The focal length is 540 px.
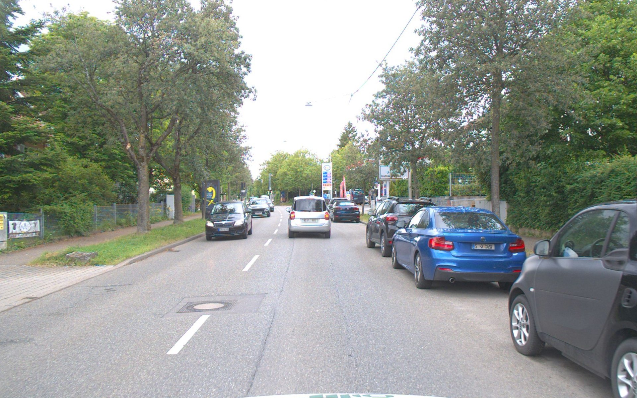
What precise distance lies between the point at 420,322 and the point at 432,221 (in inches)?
120

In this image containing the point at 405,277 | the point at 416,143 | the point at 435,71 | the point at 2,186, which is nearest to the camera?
the point at 405,277

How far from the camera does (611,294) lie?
13.2 feet

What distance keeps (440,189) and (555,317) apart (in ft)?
98.2

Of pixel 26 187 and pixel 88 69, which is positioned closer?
pixel 26 187

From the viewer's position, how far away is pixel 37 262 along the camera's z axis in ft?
44.0

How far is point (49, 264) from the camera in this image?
13.1 metres

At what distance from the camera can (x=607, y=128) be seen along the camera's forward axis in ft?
53.2

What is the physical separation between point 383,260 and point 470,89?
4723mm

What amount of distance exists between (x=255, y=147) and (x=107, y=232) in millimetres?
22930

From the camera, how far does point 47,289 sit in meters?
10.1

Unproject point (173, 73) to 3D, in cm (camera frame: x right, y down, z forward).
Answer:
(-570, -443, 2026)

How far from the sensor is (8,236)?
16.3 m

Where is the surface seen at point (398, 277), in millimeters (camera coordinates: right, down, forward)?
(1475, 1544, 10597)

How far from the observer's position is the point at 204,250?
16.8 meters

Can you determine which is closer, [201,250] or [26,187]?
[201,250]

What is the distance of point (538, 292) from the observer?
528 cm

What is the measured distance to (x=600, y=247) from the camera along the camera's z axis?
4.38 meters

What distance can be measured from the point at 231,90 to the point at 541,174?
12.8 metres

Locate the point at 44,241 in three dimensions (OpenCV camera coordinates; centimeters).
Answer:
(-974, 151, 1870)

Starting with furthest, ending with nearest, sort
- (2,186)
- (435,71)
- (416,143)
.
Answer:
(416,143)
(2,186)
(435,71)

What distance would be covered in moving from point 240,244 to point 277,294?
10.2m

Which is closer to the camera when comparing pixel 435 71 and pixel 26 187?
pixel 435 71
